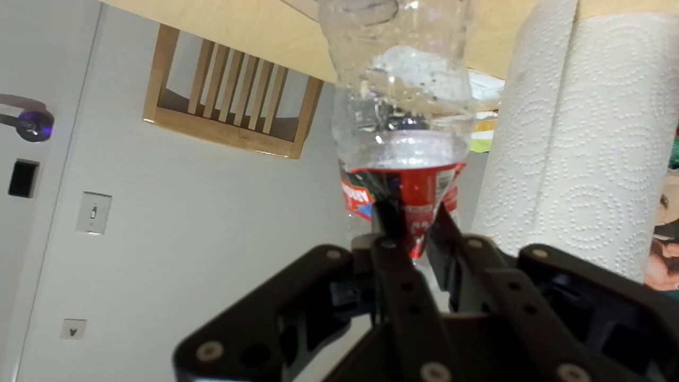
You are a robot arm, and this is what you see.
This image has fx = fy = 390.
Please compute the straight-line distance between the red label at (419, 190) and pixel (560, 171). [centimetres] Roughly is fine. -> About 21 cm
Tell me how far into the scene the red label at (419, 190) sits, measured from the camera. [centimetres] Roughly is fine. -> About 14 cm
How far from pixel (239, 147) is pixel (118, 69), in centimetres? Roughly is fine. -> About 38 cm
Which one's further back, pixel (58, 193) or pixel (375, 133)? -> Pixel (58, 193)
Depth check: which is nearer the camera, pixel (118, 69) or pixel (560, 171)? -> Pixel (560, 171)
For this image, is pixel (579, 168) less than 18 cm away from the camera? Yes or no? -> No
